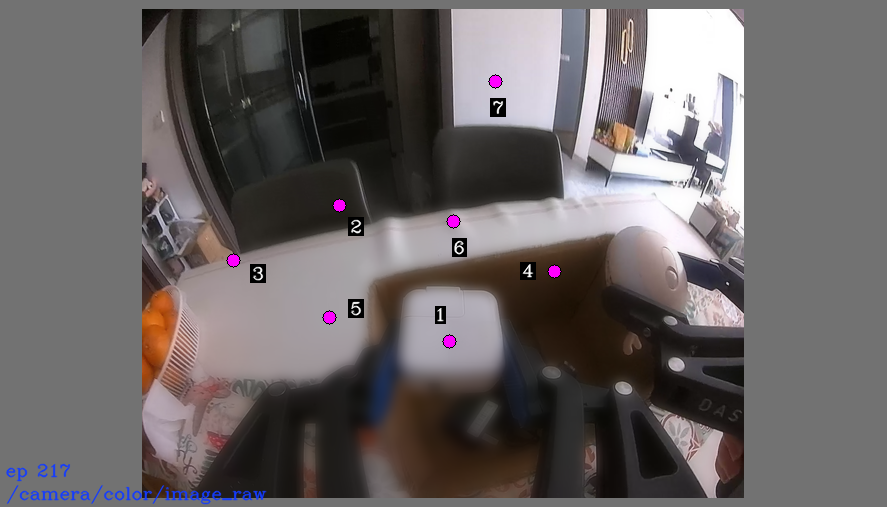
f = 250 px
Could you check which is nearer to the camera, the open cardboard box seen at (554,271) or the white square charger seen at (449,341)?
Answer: The white square charger is closest.
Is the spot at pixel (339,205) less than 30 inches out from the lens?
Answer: Yes.
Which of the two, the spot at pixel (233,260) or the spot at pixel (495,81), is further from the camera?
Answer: the spot at pixel (495,81)
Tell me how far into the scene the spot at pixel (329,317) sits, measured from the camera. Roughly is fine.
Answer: I'd estimate 13 inches.
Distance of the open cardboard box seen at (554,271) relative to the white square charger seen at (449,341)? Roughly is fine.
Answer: I'd say 7 inches.
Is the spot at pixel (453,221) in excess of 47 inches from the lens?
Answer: No.
